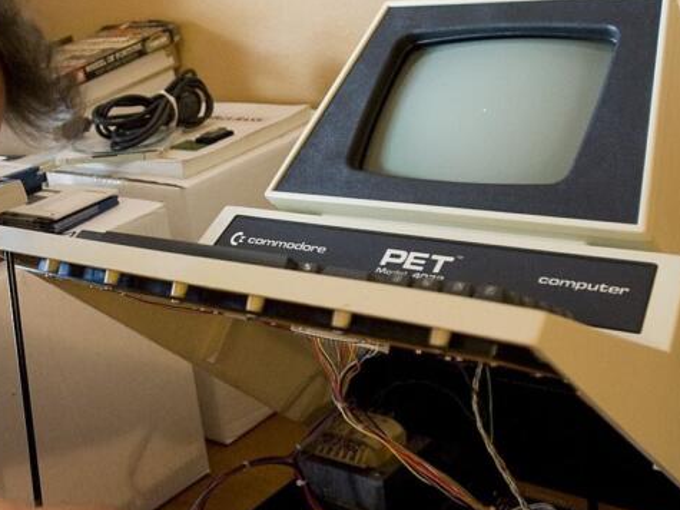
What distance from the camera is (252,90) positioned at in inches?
59.3

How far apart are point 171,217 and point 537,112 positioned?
47 cm

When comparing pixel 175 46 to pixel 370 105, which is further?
pixel 175 46

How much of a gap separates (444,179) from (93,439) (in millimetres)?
499

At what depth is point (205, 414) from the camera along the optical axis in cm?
134

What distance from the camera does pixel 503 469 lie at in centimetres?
83

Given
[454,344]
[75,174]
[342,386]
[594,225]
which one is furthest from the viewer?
[75,174]

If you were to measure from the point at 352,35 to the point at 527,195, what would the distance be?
0.59m

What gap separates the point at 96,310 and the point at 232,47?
21.7 inches

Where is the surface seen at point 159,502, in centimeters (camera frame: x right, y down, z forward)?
(-21, 28, 123)

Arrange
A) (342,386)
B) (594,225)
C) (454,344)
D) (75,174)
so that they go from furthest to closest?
(75,174) → (342,386) → (594,225) → (454,344)

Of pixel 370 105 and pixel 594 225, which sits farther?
pixel 370 105

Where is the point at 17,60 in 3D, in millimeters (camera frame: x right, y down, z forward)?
(-264, -160, 872)

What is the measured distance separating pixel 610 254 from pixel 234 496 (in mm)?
596

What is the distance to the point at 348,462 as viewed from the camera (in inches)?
35.1

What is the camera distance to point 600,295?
0.75 metres

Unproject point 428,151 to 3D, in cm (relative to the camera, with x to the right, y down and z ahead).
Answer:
(7, -9, 96)

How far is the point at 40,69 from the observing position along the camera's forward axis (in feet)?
3.01

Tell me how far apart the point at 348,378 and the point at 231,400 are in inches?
16.1

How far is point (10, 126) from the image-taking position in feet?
3.22

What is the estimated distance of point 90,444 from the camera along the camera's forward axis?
1.16 m

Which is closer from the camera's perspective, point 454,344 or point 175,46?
point 454,344

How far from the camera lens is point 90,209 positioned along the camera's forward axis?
3.80ft
